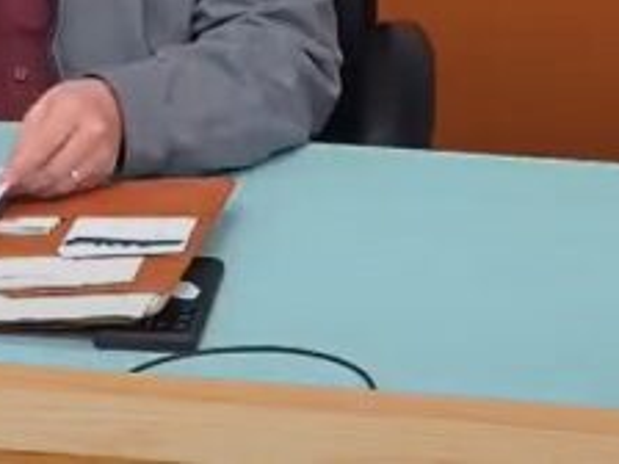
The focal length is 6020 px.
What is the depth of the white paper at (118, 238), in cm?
434.1
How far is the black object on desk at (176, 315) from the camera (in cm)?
423.0
